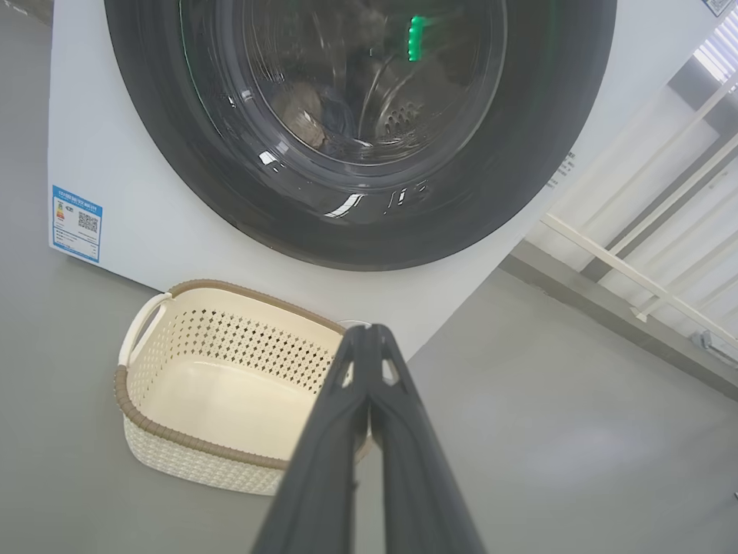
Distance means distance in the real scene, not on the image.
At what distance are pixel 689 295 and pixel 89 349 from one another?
192.0 cm

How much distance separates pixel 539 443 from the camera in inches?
30.71

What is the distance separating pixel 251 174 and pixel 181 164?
0.242 ft

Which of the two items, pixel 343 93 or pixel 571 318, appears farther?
pixel 571 318

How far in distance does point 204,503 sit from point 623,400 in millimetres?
1154

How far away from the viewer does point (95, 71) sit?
38.1 cm

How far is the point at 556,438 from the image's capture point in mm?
819

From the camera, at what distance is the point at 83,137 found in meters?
0.430

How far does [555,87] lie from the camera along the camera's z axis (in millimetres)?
340

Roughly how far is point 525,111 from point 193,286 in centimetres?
43.3

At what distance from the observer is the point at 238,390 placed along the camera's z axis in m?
0.552

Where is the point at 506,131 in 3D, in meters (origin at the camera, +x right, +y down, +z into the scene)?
(0.142, -0.149, 0.377)

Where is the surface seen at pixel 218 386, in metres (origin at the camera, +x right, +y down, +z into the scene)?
(-0.213, 0.157, 0.543)

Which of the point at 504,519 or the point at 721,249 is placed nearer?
the point at 504,519

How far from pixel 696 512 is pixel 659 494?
0.461 ft

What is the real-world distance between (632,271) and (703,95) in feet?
2.112

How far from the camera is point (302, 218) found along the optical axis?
0.446 metres

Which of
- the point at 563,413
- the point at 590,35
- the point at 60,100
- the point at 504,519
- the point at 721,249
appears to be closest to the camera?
the point at 590,35

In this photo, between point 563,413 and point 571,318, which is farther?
point 571,318

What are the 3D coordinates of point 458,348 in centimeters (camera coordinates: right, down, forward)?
(21.1, 16.8, 88.4)

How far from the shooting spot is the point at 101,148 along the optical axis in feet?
1.434

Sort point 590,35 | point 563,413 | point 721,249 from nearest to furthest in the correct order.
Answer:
point 590,35
point 563,413
point 721,249

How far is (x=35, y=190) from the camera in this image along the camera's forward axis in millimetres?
625
